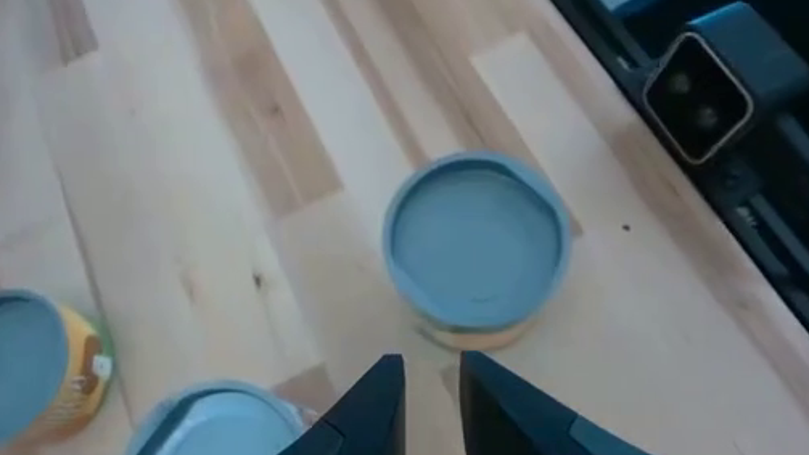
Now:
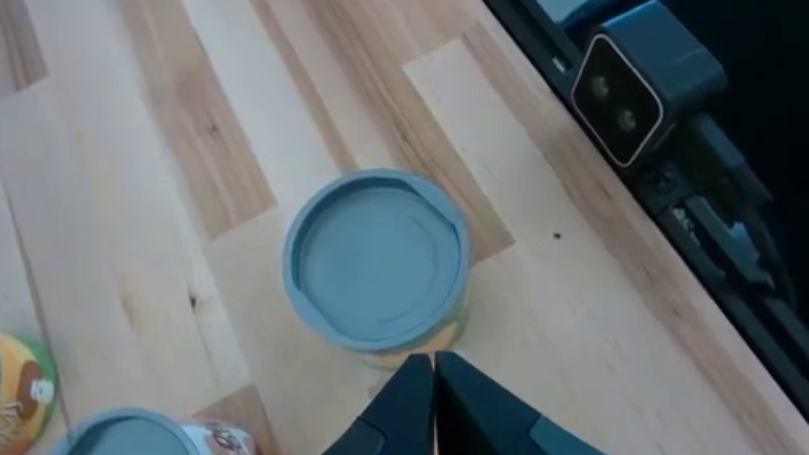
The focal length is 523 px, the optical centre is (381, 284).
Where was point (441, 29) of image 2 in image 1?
[507, 23]
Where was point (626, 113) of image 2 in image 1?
[706, 110]
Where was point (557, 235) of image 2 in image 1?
[626, 227]
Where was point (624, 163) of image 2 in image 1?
[697, 159]
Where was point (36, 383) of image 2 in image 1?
[97, 358]
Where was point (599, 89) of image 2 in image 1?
[678, 86]
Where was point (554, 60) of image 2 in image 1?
[618, 58]
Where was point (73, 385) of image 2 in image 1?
[131, 361]
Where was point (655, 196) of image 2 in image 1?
[722, 194]
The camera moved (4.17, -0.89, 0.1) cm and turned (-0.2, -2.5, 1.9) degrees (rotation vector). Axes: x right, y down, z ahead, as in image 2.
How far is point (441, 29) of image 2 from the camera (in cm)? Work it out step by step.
In image 1: (507, 23)
Lens distortion: small
With the camera's turn undone = (507, 23) rotated by (0.2, 2.5, -1.9) degrees = (523, 13)
Disparity in x = 523 − 441 = 82 px
Pixels from centre = 523 − 381 = 142 px
Depth = (focal length × move right − pixels from centre × move ahead) ÷ disparity = (523 × 4.17 − 142 × 0.1) ÷ 82 = (2180.91 − 14.2) ÷ 82 = 2166.71 ÷ 82 = 26.4 cm
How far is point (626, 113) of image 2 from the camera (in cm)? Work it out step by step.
In image 1: (706, 110)
Lens distortion: small
With the camera's turn undone = (706, 110) rotated by (0.2, 2.5, -1.9) degrees = (733, 92)
Disparity in x = 733 − 626 = 107 px
Pixels from centre = 733 − 381 = 352 px
Depth = (focal length × move right − pixels from centre × move ahead) ÷ disparity = (523 × 4.17 − 352 × 0.1) ÷ 107 = (2180.91 − 35.2) ÷ 107 = 2145.71 ÷ 107 = 20.1 cm
